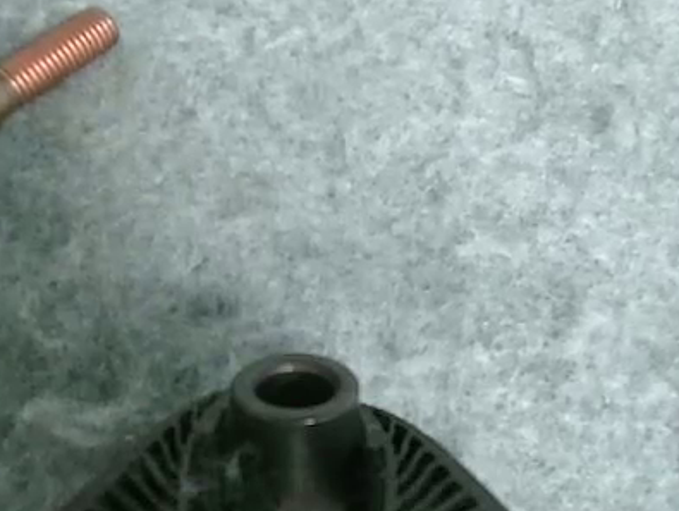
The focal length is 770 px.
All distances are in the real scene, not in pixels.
[request] How far from the spot at 50,57 is the spot at 581,7? Tell me briefly.
[reply] ~13.2 cm
[request] What's the depth to the upright sleeve seen at 293,503? Tell me briefly.
[reply] Close to 10.8 cm.
[request] Which would the camera see as farther away: the spot at 449,143 or the spot at 207,418? Answer in a sentence.
[reply] It would be the spot at 449,143.
[request] Please tell me the depth of the spot at 317,317 as seen from the camera. Tell me briefly.
[reply] Roughly 15.6 cm from the viewpoint.
[request] For this image, determine the depth of the spot at 85,179. Tell me briefly.
[reply] 16.0 cm from the camera.
[request] How far back from the lens is the spot at 167,128? Tell me briefly.
[reply] Around 16.8 cm.
[request] The spot at 581,7 vs the spot at 50,57: how much deeper into the scene is the first? Tell me briefly.
[reply] 4.0 cm behind.
